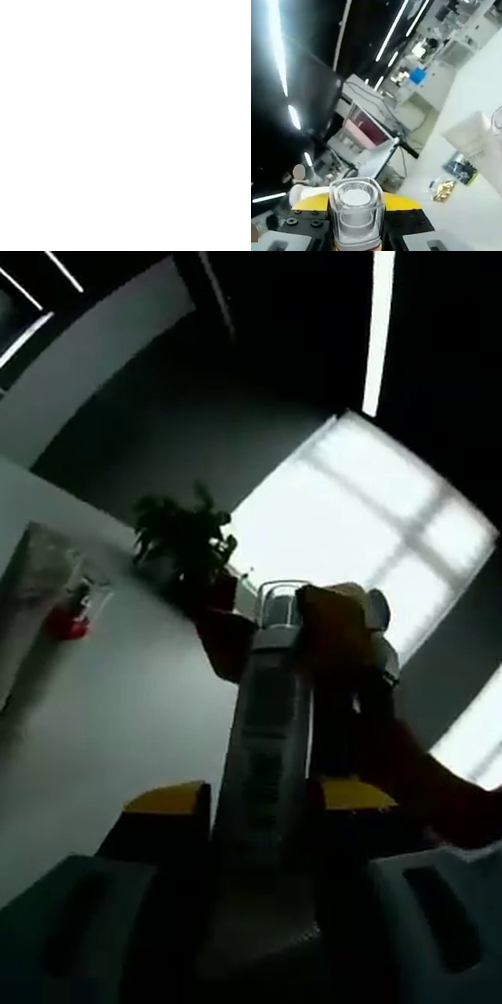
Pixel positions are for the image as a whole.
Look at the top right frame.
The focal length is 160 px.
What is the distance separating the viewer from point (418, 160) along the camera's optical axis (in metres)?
0.682

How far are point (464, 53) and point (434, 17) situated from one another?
3.380 m

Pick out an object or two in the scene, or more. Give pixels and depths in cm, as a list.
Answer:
- held bottle (357, 234): 8.1 cm

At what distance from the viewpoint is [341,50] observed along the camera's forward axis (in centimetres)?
360.3

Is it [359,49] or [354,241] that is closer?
[354,241]

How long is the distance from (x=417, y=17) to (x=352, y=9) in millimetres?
2688

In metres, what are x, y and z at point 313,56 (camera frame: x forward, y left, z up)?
(0.519, 0.221, 0.250)

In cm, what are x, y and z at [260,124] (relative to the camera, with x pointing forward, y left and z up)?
(272.3, 232.2, 1.4)

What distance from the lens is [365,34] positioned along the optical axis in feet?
12.377

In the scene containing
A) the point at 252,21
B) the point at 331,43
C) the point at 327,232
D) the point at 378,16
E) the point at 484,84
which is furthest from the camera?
the point at 378,16

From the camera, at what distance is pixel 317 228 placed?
0.209ft

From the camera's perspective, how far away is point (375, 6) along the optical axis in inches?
122.95

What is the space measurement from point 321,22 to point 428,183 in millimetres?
3032

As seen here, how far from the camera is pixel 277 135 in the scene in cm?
337.6

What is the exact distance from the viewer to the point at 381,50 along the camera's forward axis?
4960 millimetres

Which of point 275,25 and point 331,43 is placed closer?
point 275,25

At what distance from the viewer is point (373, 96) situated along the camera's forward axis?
4.710 meters
